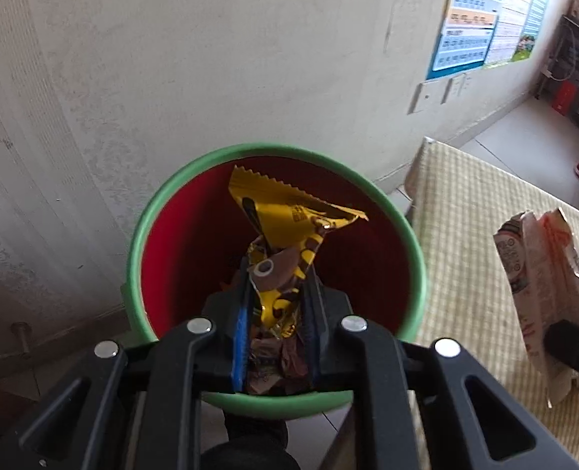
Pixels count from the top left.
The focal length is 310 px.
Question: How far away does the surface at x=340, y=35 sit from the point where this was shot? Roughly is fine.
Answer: 0.39 m

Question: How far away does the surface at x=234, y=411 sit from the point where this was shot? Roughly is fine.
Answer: 0.17 m

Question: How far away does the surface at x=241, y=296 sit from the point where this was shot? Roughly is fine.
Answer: 0.09 m

